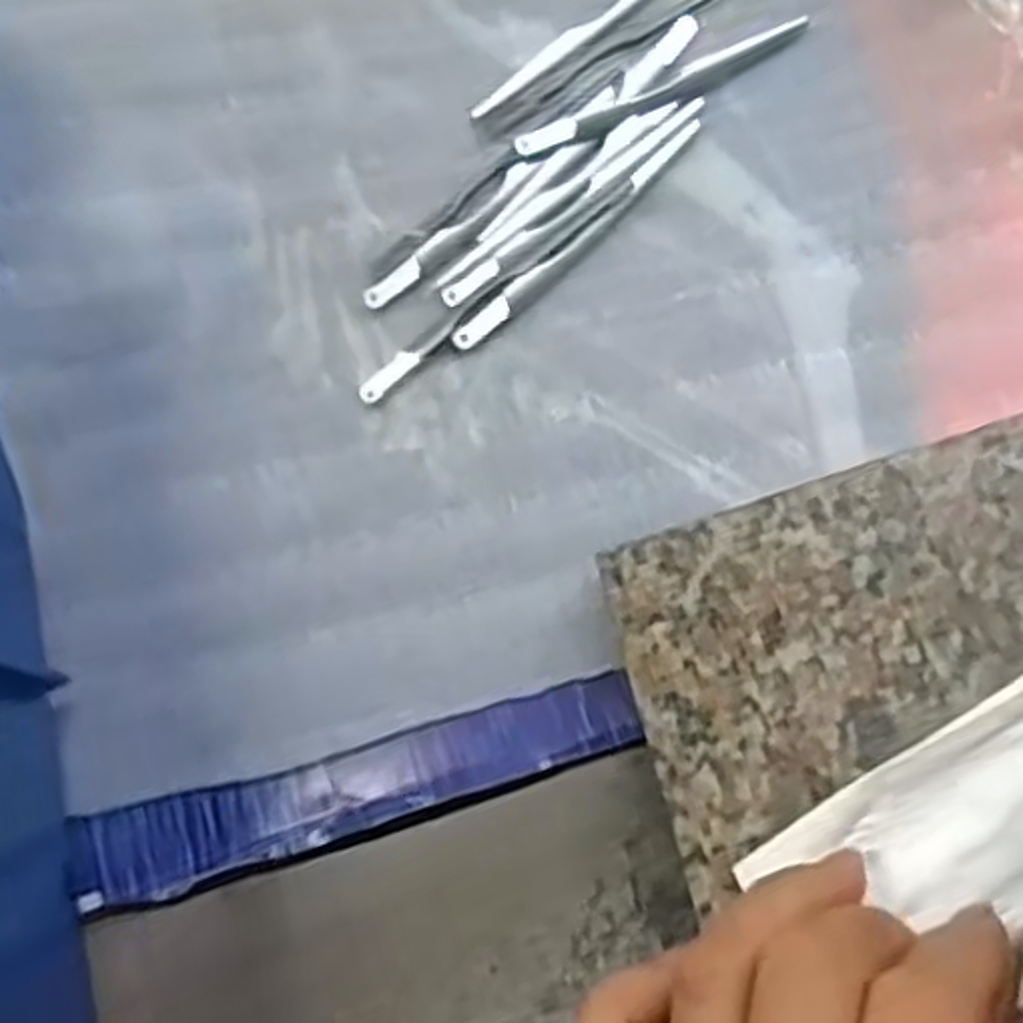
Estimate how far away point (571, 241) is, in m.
0.34
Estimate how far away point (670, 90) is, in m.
0.36
